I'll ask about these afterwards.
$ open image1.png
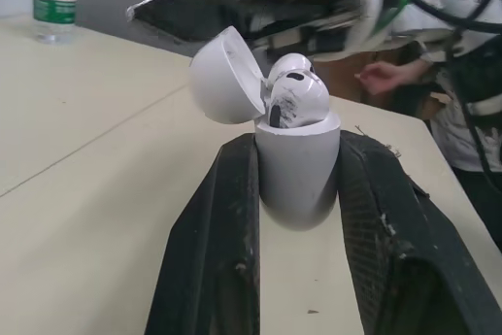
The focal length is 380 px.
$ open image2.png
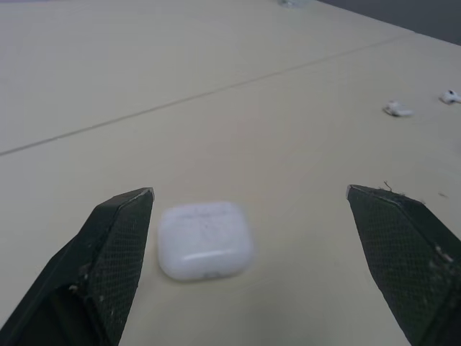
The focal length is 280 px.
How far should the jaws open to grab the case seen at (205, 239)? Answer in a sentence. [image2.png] The true width of the case seen at (205, 239) is 2.1in.
